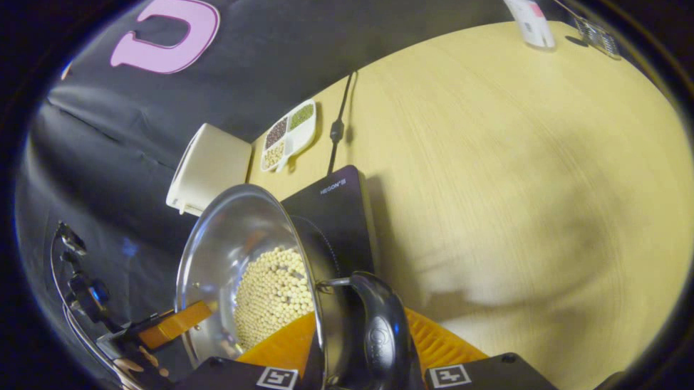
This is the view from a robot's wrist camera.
Find the depth of pixel (333, 163).
Answer: 34.2 centimetres
quick check: pixel (422, 191) or pixel (308, 139) closer to cam?
Answer: Pixel (422, 191)
Between pixel (528, 87) and pixel (360, 138), which is at greater depth?
Answer: Pixel (360, 138)
how far between pixel (333, 163) and pixel (528, 87)
Answer: 32.1 centimetres
Tell me: pixel (316, 344) or pixel (318, 148), which is nearer the camera?
Answer: Pixel (316, 344)
Compute the norm of the vector from pixel (316, 344) to pixel (422, 191).
Answer: 20.3 centimetres
